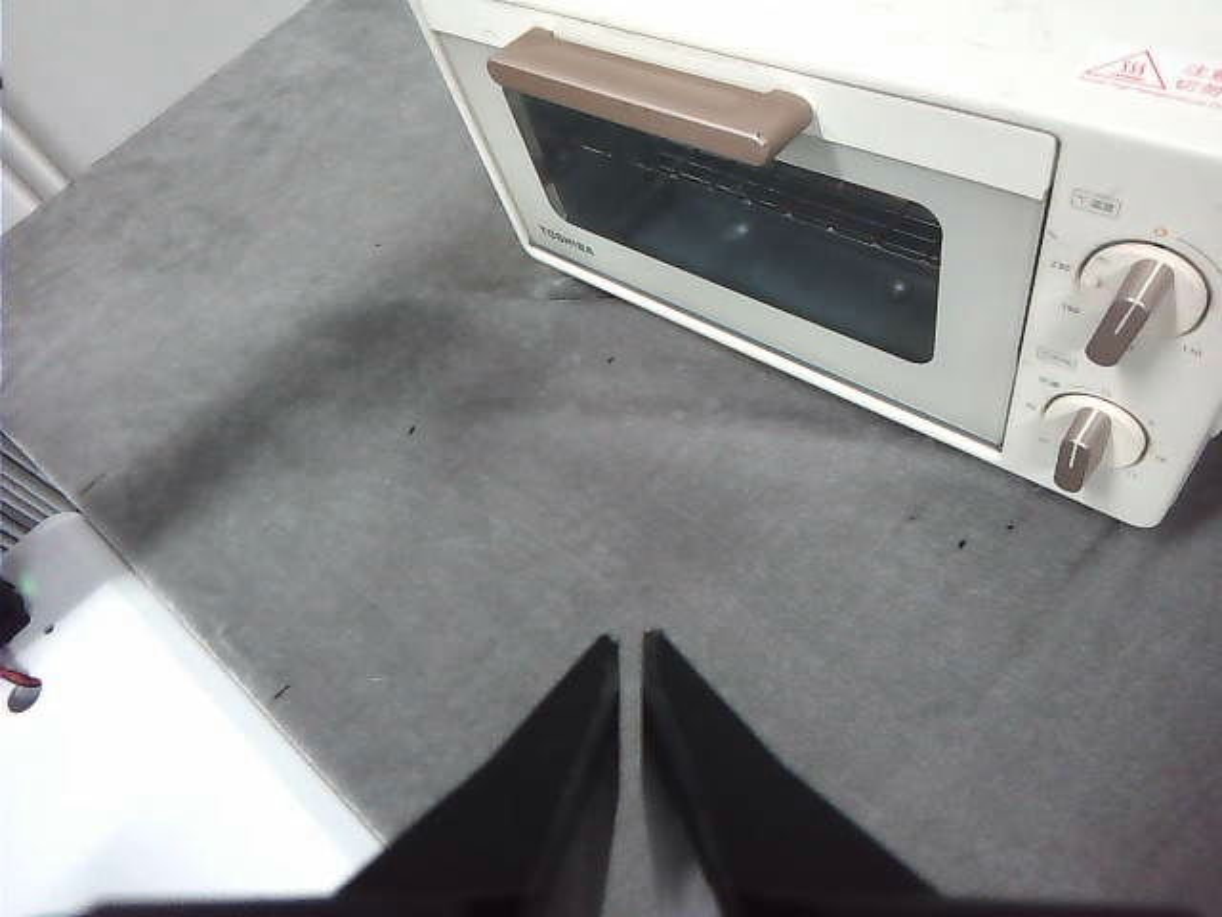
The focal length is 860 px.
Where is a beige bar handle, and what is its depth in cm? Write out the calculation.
Location: (722, 119)
Edge pixels: (640, 128), (657, 65)
Span in the image = √((657 − 640)² + (128 − 65)²) = 65 px
Actual span ≈ 2.4 cm
Depth = focal length × actual span ÷ span in the image = 860 × 2.4 ÷ 65 = 31.8 cm
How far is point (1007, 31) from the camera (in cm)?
25.7
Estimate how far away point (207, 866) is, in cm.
38.9
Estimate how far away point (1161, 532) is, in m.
0.369
